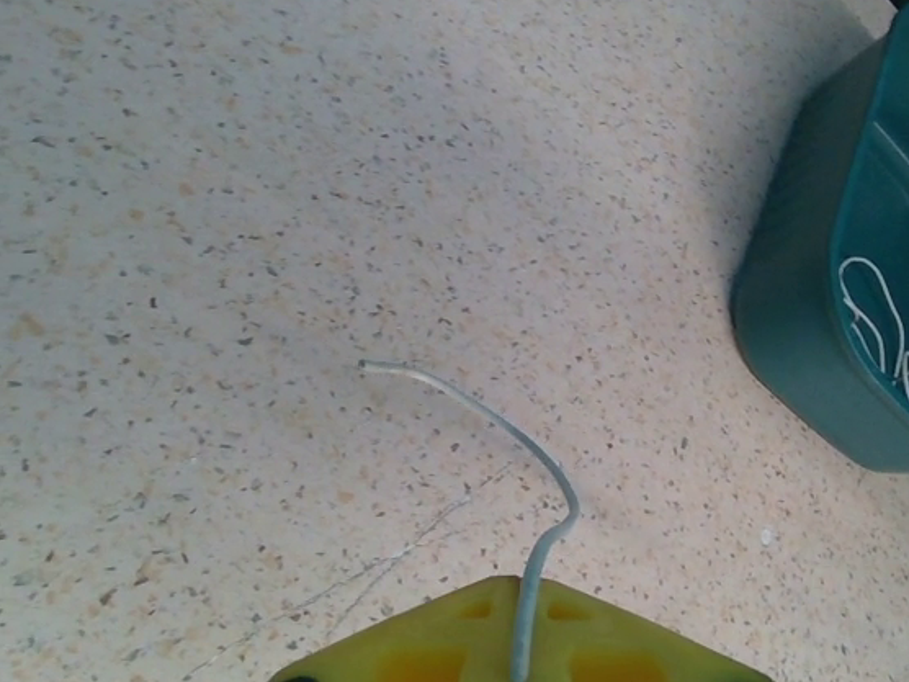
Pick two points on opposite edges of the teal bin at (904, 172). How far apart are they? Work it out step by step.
True span ~ 21.5 cm
Edges: (882, 40), (882, 470)
Span in the image = 470 - 40 = 430 px
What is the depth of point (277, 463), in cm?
20.1
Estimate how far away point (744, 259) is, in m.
0.327
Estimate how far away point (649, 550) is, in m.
0.264
